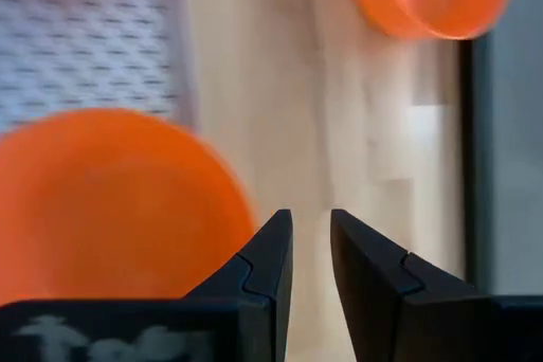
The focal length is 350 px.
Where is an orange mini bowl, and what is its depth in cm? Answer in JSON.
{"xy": [451, 5], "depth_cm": 25.8}
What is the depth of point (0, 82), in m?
0.161
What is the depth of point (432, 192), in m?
0.282
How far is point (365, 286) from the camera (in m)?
0.076
